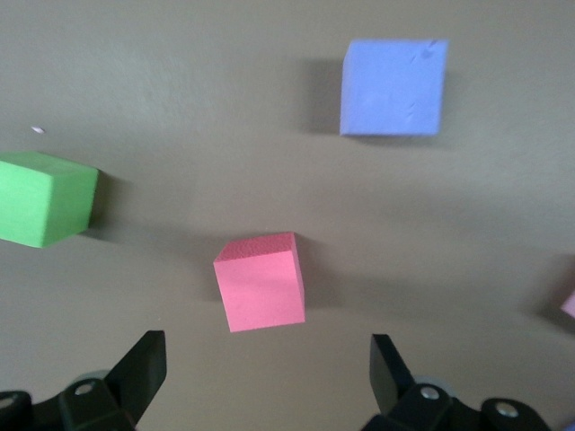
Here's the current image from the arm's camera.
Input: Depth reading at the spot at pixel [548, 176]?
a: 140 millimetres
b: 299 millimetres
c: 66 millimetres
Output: b
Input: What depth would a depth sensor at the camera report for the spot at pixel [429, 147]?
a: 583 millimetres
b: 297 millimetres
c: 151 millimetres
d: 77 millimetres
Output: b
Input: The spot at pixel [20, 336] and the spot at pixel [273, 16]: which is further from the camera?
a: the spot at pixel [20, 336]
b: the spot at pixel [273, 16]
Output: a
